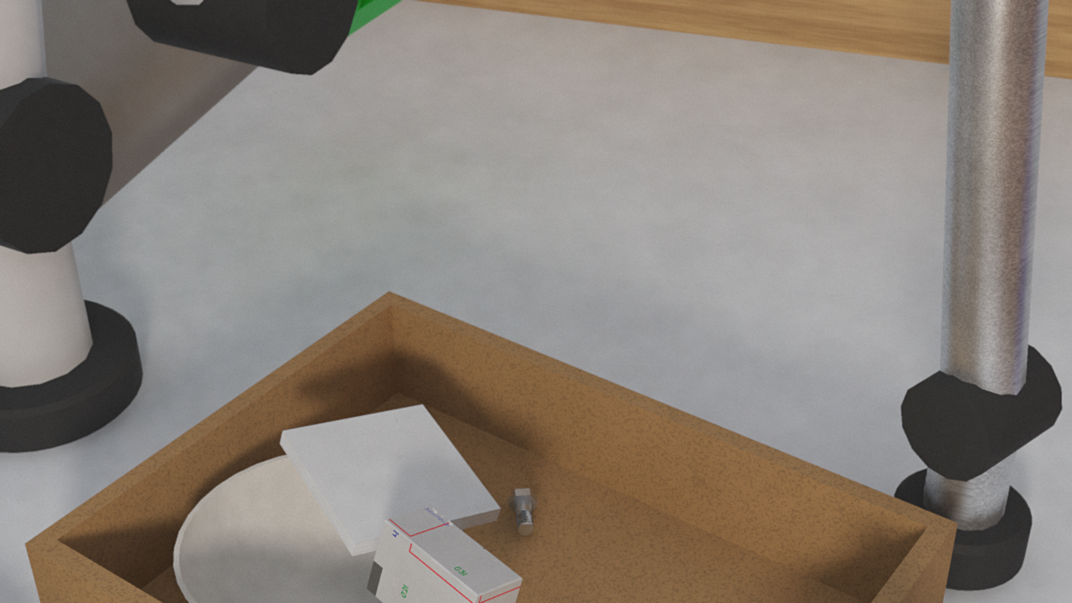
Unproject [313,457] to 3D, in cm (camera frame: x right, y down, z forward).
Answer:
(-12.4, 8.7, 85.4)

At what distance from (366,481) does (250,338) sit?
0.955ft

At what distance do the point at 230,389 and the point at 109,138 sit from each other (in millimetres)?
195

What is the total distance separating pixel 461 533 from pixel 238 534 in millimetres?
169

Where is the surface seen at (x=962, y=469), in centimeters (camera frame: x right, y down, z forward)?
(23.4, 9.2, 84.1)

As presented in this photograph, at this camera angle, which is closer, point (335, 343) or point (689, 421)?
point (689, 421)

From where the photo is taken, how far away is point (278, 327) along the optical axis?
1121 millimetres

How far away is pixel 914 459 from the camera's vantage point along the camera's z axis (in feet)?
3.237

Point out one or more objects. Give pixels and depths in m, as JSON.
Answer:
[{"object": "bolt", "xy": [523, 509], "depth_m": 0.927}, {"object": "box", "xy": [436, 564], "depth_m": 0.760}]

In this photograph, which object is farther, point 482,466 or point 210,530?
point 482,466

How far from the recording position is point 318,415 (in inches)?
38.64

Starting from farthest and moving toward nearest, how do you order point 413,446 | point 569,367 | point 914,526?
point 569,367 > point 413,446 > point 914,526

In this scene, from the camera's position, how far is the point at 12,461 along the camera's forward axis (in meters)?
0.995

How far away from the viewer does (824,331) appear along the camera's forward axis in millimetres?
1108

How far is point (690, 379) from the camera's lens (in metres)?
1.061

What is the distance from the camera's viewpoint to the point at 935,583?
2.716 feet

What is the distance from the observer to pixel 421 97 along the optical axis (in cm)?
143.4

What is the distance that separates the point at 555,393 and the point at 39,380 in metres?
0.342
